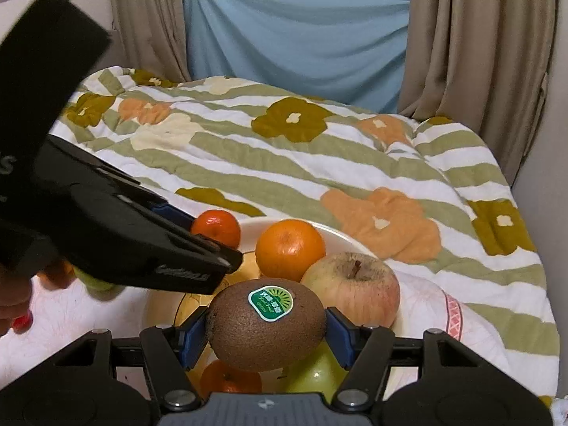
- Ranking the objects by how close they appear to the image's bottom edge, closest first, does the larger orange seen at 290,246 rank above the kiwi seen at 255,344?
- No
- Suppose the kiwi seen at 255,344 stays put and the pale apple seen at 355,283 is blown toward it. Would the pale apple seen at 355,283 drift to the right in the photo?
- No
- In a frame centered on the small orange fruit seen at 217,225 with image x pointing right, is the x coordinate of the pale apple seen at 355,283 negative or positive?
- Positive
